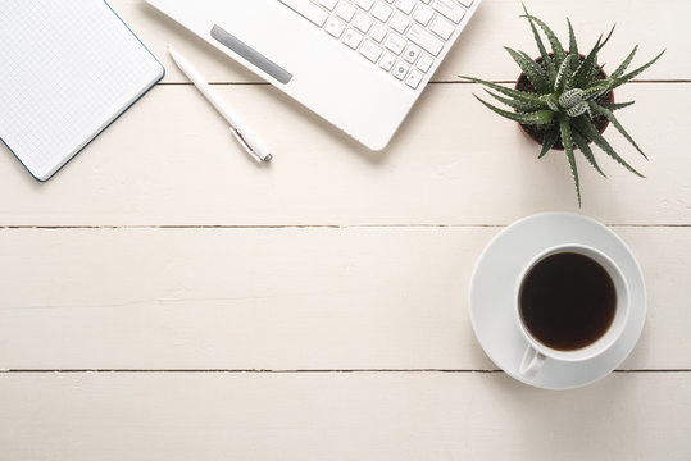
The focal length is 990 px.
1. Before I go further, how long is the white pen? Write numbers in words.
fourteen centimetres
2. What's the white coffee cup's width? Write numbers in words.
ten centimetres
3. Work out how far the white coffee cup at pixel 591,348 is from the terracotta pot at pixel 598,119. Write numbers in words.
nineteen centimetres
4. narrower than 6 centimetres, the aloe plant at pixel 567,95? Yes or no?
no
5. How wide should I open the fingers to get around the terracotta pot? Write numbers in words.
eight centimetres
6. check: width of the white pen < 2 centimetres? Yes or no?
yes
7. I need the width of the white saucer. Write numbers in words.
fifteen centimetres
